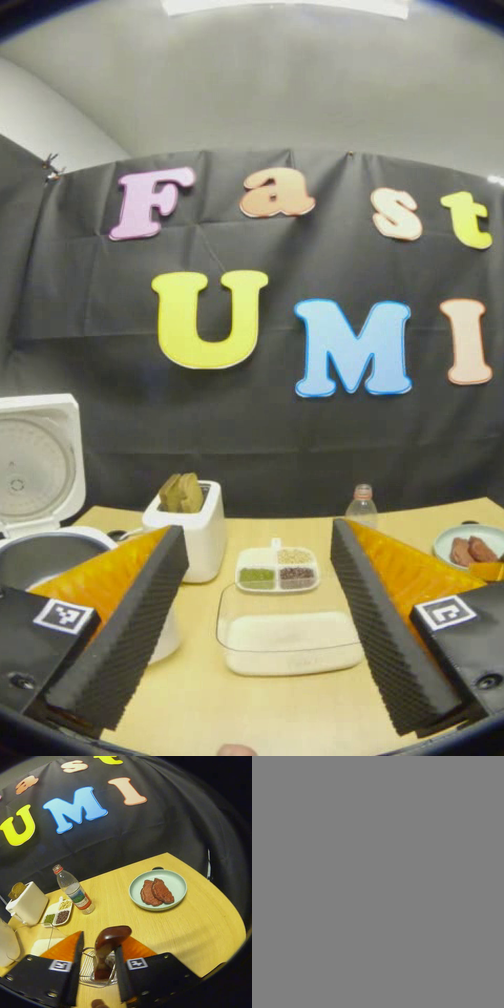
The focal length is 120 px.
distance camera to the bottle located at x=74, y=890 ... 12.6 inches
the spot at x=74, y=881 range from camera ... 12.6 inches
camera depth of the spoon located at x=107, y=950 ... 3.7 inches
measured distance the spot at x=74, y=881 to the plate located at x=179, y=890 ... 13.4 inches
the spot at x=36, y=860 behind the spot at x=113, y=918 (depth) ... 9.5 inches
